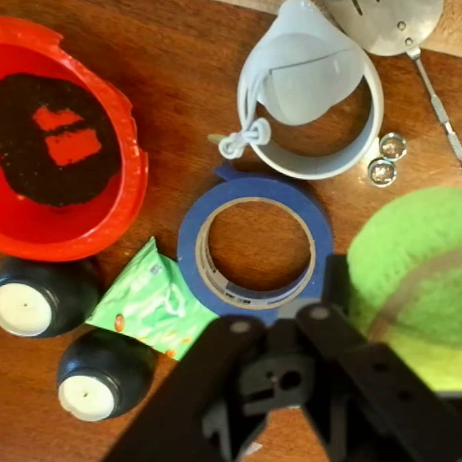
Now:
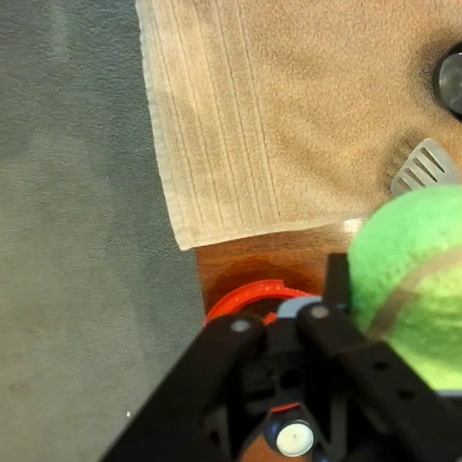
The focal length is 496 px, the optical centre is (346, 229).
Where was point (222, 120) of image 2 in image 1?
out of view
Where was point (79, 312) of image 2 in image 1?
hidden
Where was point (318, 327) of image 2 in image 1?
on the gripper
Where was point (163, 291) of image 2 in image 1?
hidden
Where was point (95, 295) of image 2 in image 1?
hidden
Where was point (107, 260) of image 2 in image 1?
hidden
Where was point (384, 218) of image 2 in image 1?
moved
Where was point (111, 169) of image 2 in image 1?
out of view
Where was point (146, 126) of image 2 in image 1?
out of view
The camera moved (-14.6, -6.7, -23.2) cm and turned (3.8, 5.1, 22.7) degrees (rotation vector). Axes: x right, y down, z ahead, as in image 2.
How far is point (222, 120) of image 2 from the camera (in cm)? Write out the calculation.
Same point in image 1: out of view, so can't triangulate
Depth by eye ≈ 48.8 cm
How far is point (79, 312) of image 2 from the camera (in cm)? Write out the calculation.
Same point in image 1: hidden, so can't triangulate
Depth by eye ≈ 134.0 cm
